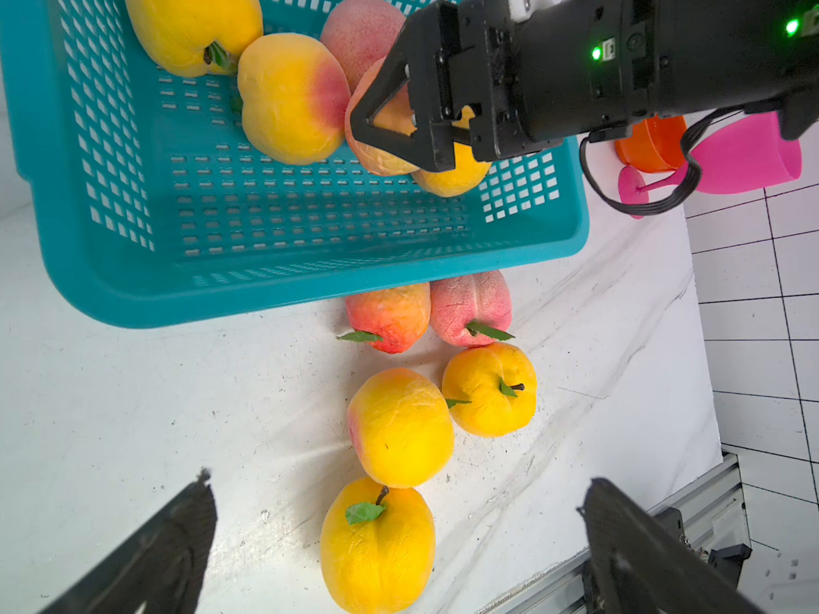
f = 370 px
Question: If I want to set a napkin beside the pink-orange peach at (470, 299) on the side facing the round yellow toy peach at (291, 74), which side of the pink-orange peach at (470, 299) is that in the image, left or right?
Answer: Left

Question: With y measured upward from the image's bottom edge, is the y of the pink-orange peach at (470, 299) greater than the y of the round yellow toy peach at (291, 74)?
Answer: No

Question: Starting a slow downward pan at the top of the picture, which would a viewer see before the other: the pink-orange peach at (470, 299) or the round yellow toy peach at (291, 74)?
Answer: The round yellow toy peach

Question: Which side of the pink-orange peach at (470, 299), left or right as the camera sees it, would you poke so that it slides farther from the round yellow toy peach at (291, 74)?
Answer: Left

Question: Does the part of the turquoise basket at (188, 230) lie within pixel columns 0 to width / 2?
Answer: Yes

